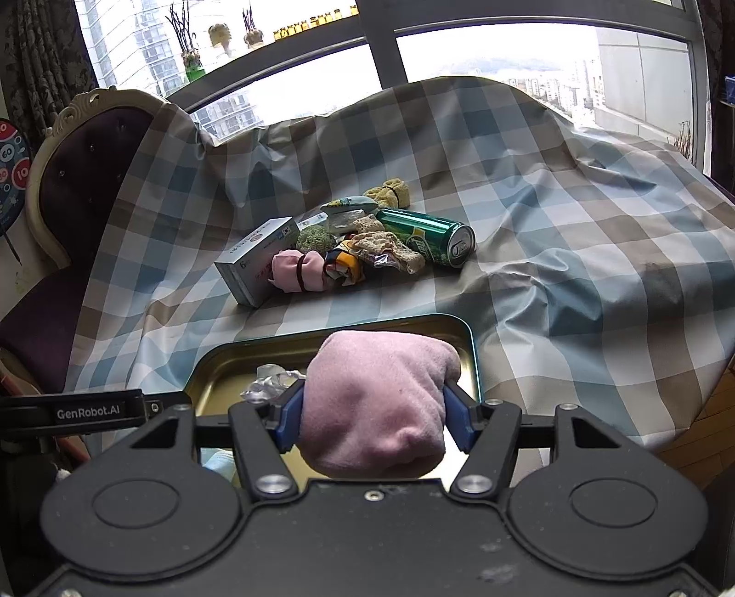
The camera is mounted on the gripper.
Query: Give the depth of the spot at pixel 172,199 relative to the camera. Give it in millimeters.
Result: About 677 mm from the camera.
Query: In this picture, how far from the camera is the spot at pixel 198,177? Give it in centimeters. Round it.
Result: That's 70 cm.
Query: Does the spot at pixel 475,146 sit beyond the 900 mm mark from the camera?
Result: No
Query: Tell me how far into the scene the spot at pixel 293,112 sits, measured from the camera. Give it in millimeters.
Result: Estimated at 874 mm.
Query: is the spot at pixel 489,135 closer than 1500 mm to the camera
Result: Yes
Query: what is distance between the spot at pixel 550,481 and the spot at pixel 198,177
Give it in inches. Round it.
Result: Roughly 34 in in a straight line.
